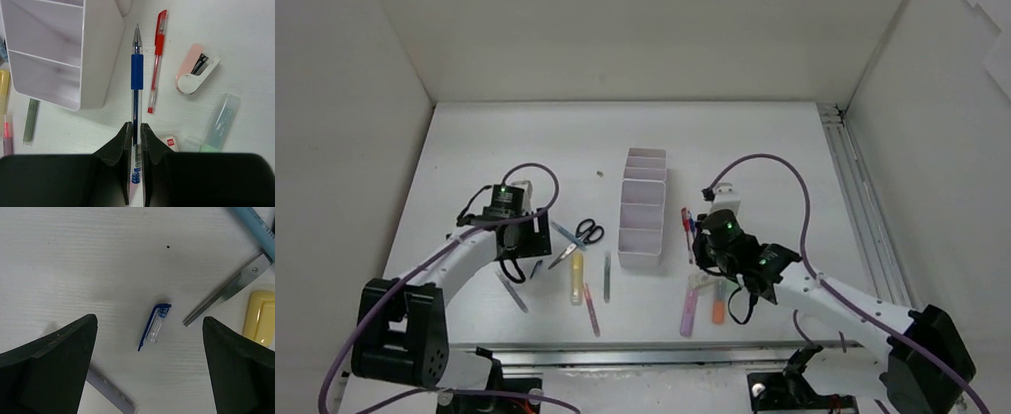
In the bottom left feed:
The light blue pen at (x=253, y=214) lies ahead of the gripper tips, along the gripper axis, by 5.4 centimeters.
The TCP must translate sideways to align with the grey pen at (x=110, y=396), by 3.7 centimeters to the left.
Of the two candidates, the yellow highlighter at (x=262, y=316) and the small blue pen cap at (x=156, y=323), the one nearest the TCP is the small blue pen cap.
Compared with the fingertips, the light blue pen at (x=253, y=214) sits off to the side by 6.9 centimeters to the right.
